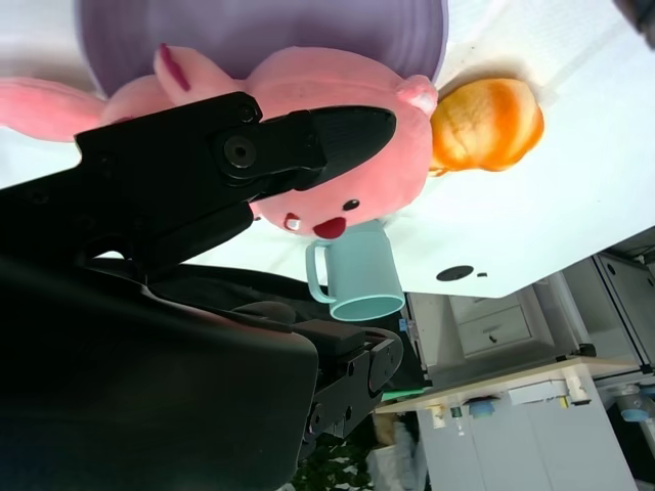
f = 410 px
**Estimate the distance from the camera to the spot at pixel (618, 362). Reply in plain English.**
Estimated at 6ft.

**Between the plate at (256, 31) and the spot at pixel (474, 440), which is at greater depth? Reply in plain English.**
That's the spot at pixel (474, 440).

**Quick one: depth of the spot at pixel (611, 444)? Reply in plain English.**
Estimated at 6ft.

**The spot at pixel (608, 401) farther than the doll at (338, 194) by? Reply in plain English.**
It's 6ft deeper.

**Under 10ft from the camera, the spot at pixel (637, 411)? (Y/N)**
Y

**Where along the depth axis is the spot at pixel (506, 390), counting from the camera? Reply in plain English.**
Estimated at 7ft.

